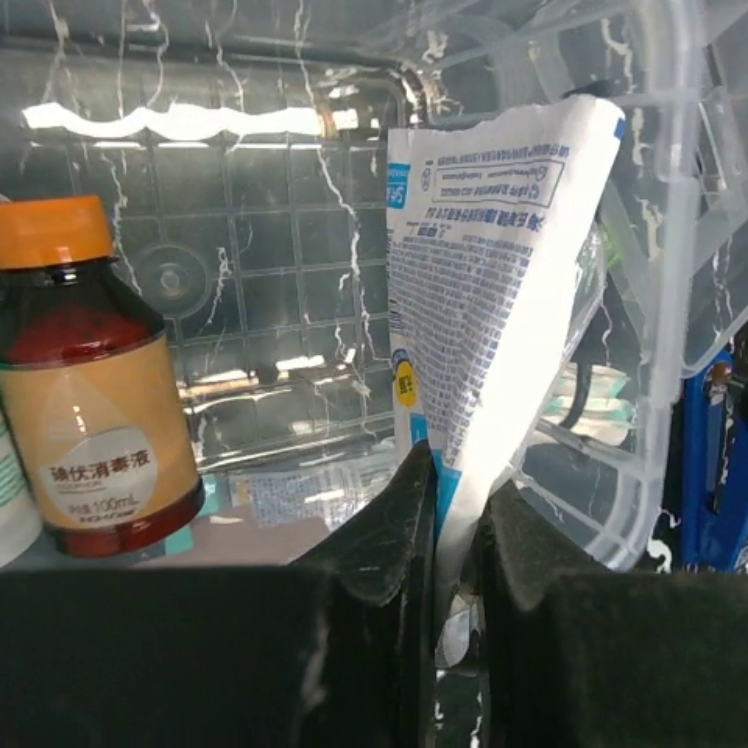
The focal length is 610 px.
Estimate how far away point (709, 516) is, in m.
0.391
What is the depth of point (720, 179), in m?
0.314
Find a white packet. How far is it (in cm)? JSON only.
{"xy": [493, 203], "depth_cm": 11.6}
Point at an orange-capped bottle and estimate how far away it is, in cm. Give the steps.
Position in the image: (74, 346)
Edge pixels: (41, 201), (123, 550)
Apparent size = √((123 - 41)² + (550 - 201)²) = 359 px
True size ≈ 9.7 cm
Distance = focal length · true size / apparent size = 610 · 9.7 / 359 = 16.5 cm
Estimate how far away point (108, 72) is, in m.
0.180
